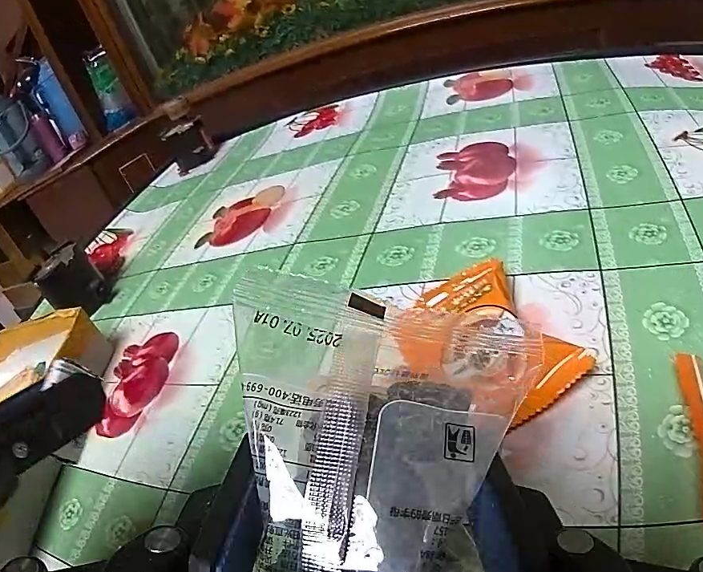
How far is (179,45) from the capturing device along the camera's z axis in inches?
51.35

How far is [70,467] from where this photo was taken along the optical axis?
0.846 ft

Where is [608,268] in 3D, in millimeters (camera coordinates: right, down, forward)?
(132, -11, 230)

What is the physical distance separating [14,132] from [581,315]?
186.0cm

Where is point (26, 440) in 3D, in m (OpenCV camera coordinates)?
(-0.099, 0.045, 0.119)

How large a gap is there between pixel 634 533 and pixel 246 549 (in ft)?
0.428

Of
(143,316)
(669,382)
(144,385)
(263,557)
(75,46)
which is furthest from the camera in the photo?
(75,46)

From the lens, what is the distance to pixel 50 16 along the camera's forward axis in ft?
4.030

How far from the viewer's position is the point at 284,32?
1.201 meters

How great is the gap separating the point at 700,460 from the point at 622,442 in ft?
0.108

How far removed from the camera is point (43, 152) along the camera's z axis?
148.4 centimetres

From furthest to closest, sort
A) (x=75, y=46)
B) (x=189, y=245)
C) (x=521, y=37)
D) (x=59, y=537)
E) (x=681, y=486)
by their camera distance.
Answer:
(x=75, y=46)
(x=521, y=37)
(x=189, y=245)
(x=59, y=537)
(x=681, y=486)

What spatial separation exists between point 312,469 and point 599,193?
0.866 feet

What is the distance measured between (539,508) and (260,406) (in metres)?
0.063

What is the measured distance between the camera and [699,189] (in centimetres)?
24.7

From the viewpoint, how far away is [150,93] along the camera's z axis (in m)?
1.376

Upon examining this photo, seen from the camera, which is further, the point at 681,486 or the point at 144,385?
the point at 144,385

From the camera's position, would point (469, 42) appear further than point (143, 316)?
Yes

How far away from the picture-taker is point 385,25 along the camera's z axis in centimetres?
109.4

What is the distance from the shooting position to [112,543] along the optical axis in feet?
0.668

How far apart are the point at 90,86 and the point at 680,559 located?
178.8 centimetres

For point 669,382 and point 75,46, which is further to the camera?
point 75,46

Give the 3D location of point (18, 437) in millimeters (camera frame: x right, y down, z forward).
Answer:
(-100, 43, 117)
